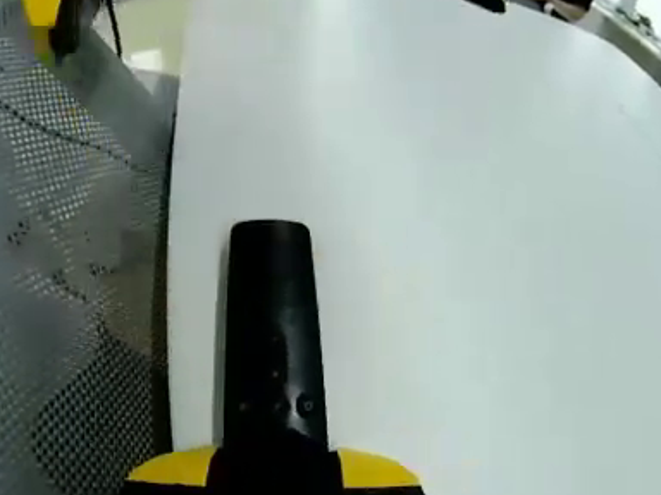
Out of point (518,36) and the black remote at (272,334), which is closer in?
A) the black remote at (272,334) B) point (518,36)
A) the black remote at (272,334)
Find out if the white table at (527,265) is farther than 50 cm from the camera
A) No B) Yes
A) No
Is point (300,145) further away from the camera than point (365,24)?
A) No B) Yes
A) No
